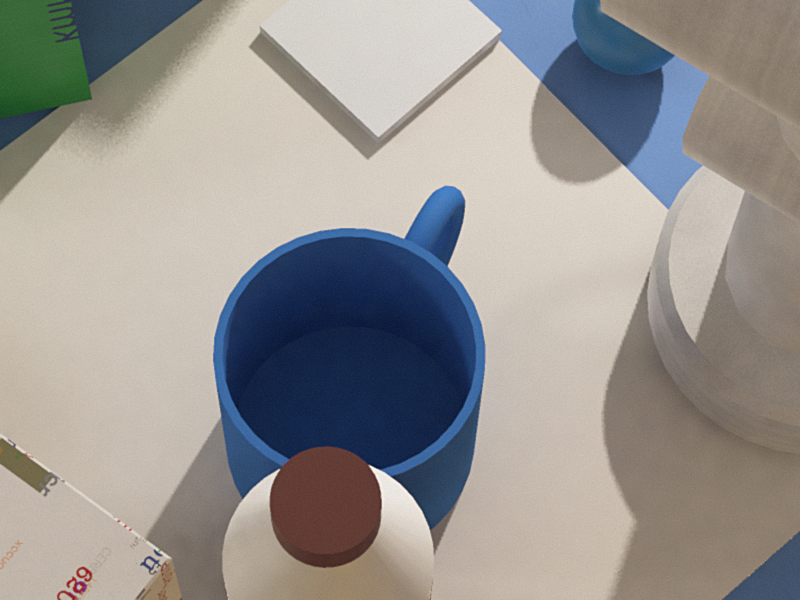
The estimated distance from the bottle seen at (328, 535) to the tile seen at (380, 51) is 29.6 centimeters.
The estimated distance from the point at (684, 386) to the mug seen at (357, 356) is 11.4 centimeters.
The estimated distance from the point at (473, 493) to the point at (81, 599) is 25.2 centimeters.
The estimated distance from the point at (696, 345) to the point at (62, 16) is 24.2 centimeters.
